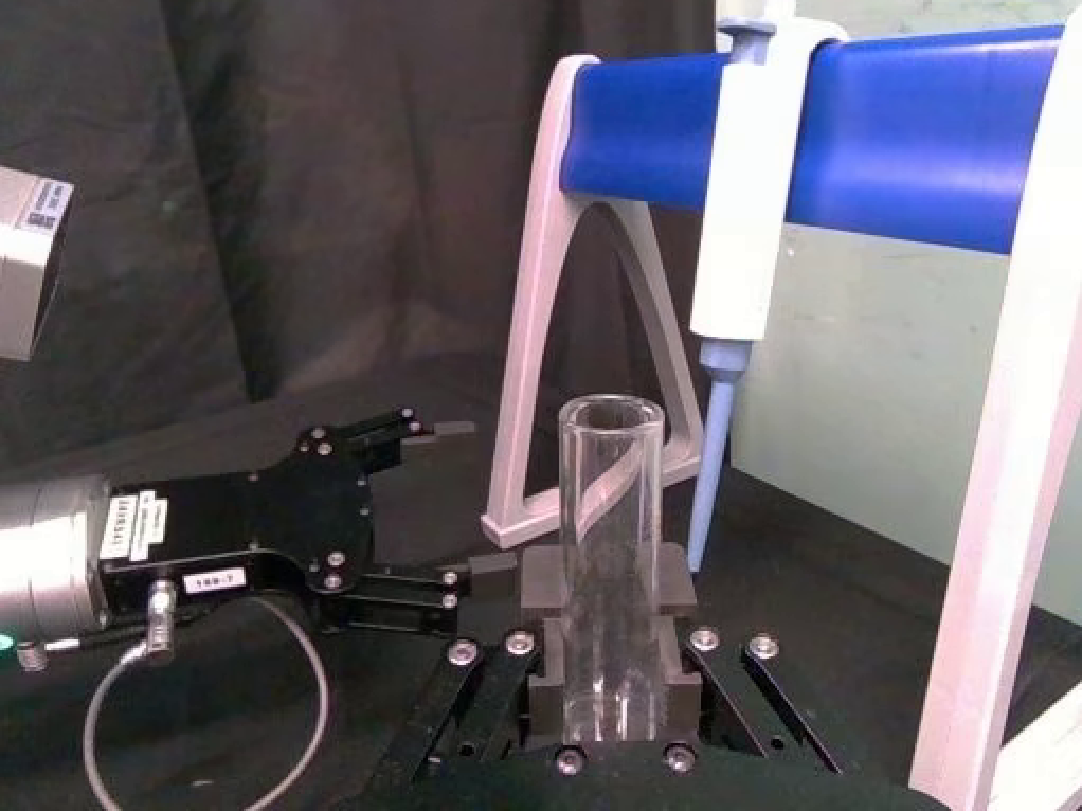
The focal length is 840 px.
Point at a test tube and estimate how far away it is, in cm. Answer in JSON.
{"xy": [591, 704], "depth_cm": 13.9}
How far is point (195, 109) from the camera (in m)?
0.673
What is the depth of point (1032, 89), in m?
0.243
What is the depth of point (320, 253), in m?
0.765
